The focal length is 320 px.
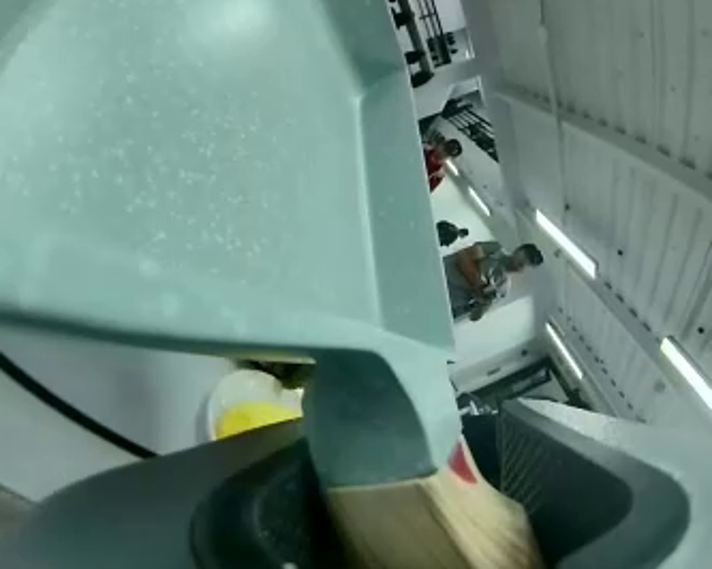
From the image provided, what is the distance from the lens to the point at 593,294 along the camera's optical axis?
332.5 cm

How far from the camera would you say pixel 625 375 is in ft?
11.40

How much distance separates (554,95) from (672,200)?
5.004ft

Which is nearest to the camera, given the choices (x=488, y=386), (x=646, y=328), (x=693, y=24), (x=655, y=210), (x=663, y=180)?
(x=693, y=24)

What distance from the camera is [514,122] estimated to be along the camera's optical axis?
3.84 m

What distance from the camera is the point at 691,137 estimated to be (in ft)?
4.01

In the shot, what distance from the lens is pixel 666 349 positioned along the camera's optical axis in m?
1.86

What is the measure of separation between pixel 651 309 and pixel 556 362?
10.387ft

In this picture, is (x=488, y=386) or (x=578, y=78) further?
(x=488, y=386)

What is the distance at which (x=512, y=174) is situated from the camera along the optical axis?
4.41 metres

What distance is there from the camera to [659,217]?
1.85 m

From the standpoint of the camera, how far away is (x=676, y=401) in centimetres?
241.4

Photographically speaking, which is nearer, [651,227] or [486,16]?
[651,227]

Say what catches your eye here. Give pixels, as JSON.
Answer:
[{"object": "pan", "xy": [110, 48]}, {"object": "handle", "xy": [443, 552]}]

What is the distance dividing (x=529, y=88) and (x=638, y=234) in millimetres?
2149

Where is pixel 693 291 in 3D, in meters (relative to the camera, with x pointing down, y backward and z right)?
(0.141, -1.727, 2.670)

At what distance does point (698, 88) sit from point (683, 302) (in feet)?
6.03

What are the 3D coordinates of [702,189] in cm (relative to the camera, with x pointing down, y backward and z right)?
(-55.2, -121.6, 209.5)
